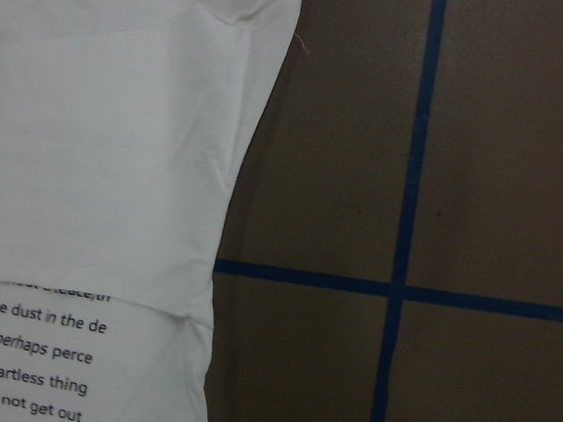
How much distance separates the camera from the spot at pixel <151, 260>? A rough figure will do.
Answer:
The spot at pixel <151, 260> sits about 13 in away.
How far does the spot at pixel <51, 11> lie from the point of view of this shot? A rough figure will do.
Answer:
Somewhere near 14 in.
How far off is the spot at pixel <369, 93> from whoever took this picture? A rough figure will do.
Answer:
The camera is 13 in from the spot at pixel <369, 93>.
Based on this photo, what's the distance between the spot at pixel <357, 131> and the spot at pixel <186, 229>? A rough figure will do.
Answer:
6 in or so.
